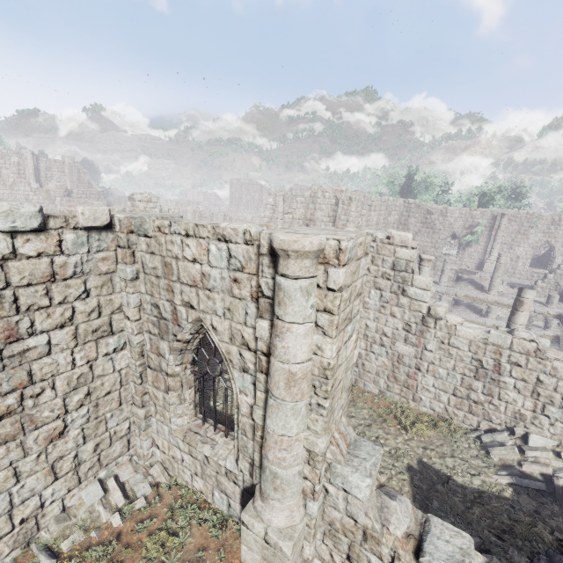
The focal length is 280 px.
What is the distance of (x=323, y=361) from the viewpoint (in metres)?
3.98

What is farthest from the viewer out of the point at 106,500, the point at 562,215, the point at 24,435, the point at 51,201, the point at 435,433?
the point at 51,201

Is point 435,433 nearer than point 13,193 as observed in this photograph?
Yes

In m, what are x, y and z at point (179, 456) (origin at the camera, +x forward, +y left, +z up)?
(6.96, 2.51, -4.34)

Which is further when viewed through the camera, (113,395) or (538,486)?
(538,486)

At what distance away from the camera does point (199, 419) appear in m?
7.00

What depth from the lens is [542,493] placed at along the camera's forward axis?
286 inches

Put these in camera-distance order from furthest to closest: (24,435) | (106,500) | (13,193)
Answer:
(13,193) → (106,500) → (24,435)

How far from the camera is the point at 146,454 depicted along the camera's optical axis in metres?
7.39

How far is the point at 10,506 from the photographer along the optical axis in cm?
534

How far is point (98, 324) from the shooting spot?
19.9ft

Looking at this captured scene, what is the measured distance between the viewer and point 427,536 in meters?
4.41

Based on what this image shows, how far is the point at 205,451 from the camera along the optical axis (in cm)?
639

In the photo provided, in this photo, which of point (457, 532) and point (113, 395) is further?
point (113, 395)

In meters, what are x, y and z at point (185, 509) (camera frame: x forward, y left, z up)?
(6.49, 2.22, -5.26)

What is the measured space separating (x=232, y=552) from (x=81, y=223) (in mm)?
7235

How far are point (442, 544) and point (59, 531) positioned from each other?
748cm

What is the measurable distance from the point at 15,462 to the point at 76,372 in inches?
68.9

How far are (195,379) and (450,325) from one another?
7.94 m

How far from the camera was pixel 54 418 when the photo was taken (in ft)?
18.7

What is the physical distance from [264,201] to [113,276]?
51463 mm

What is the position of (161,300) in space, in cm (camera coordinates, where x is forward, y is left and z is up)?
(605, 258, -41)

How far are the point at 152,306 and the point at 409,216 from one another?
26.7 meters
